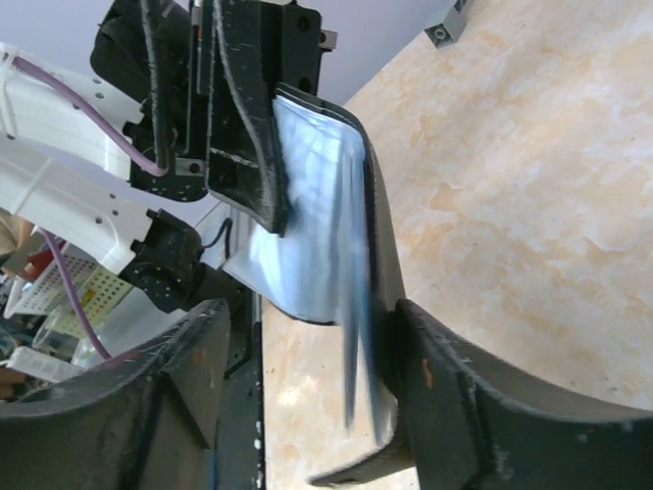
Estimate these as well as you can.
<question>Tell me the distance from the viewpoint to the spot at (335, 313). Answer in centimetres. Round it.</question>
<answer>Roughly 19cm</answer>
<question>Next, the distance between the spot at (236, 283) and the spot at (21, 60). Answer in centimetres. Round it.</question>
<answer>Roughly 32cm</answer>
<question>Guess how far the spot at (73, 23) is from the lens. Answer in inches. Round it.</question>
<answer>Roughly 24in</answer>
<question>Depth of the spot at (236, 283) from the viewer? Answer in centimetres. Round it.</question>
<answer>Roughly 55cm</answer>
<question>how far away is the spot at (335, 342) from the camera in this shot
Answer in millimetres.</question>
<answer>Roughly 397mm</answer>
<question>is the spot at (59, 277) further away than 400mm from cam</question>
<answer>Yep</answer>
